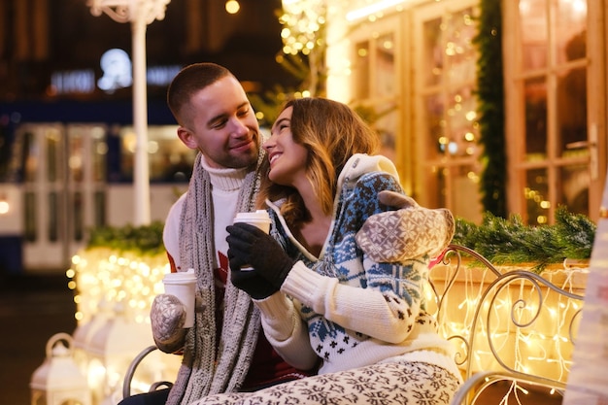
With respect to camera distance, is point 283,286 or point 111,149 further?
point 111,149

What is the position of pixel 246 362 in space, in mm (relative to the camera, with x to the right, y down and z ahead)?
(-193, 535, 2936)

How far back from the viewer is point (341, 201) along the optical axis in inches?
108

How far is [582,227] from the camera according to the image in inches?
116

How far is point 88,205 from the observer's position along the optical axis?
16641mm

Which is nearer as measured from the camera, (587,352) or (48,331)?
(587,352)

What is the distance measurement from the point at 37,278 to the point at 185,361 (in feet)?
51.9

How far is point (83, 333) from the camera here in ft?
19.9

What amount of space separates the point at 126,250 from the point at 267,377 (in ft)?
12.7

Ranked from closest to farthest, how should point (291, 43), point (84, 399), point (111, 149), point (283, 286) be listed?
point (283, 286), point (84, 399), point (291, 43), point (111, 149)

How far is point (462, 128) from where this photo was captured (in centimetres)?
723

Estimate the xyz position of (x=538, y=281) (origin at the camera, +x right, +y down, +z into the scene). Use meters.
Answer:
(0.78, 0.26, 2.93)

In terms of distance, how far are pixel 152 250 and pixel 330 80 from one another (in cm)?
277

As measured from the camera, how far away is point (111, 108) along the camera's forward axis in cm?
1642

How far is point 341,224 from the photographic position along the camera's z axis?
2.72m

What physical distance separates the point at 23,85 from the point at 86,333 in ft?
59.2

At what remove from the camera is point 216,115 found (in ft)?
10.4

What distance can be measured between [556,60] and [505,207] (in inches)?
44.9

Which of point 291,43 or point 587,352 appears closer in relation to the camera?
point 587,352

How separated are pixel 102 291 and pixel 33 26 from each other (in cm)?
2084

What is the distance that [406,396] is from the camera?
244 centimetres

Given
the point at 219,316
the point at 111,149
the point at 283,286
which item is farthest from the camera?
the point at 111,149

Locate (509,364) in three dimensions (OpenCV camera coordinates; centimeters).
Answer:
(83, 66, 356)
